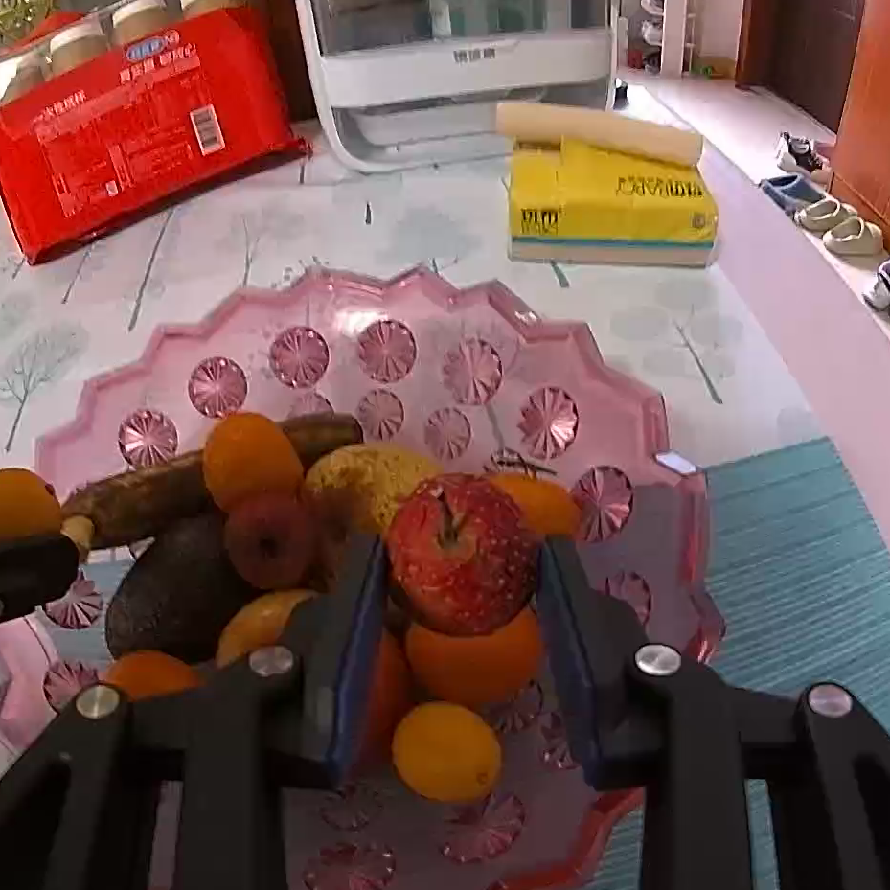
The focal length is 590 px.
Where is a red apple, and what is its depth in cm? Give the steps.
Position in the image: (460, 552)
Opposite edges: (425, 482), (503, 626)
Span in pixels = √((503 - 425)² + (626 - 482)²) = 164 px
Real span ≈ 3.2 cm
Depth = focal length · real span / span in pixels = 590 · 3.2 / 164 = 11.5 cm
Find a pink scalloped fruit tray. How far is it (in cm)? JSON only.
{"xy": [422, 331], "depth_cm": 26.6}
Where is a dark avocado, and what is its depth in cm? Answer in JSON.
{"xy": [172, 590], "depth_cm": 18.2}
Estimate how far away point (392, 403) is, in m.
0.269
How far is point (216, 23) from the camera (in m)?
0.408
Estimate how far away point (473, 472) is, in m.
0.251
